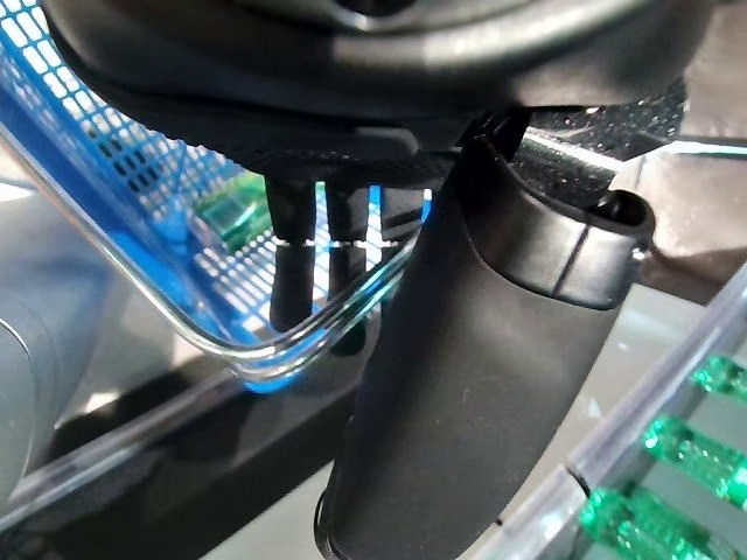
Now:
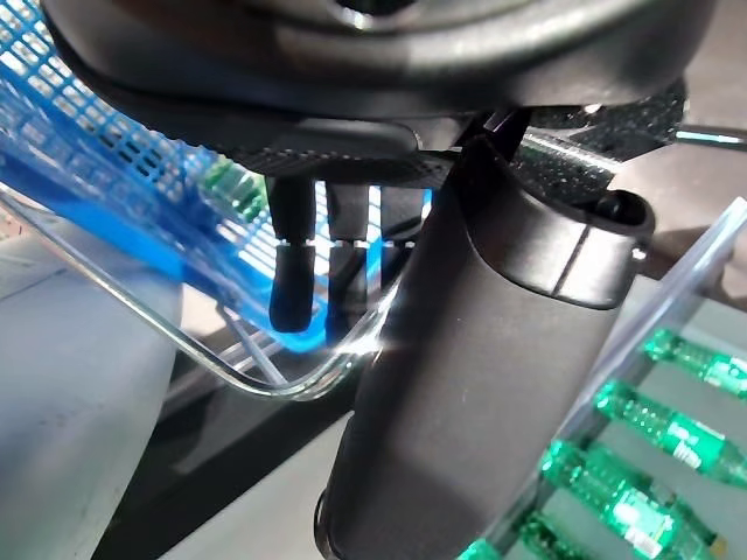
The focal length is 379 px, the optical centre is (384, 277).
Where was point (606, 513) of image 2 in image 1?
out of view
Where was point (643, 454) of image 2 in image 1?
[700, 503]
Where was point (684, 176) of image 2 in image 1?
[724, 192]
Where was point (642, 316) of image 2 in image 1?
[691, 344]
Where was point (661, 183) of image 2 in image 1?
[698, 200]
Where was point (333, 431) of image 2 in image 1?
hidden
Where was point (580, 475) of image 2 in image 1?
[630, 532]
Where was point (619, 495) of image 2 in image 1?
[680, 559]
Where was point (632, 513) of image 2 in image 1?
out of view
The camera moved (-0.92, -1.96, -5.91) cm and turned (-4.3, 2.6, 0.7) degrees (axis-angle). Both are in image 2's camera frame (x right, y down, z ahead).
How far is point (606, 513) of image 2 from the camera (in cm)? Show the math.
Same point in image 1: out of view, so can't triangulate
Estimated depth ≈ 45.9 cm
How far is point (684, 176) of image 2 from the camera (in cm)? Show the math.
Same point in image 1: (724, 192)
Lens distortion: small
Without the rotation = (724, 192) rotated by (4.3, -2.6, -0.7) degrees = (699, 161)
Disparity in x = 699 - 684 = 15 px
Pixels from centre = 699 - 384 = 315 px
Depth = (focal length × move right - pixels from centre × move ahead) / disparity = (379 × (-0.92) - 315 × (-5.91)) / 15 = (-348.68 - (-1861.65)) / 15 = 1512.97 / 15 = 100.9 cm
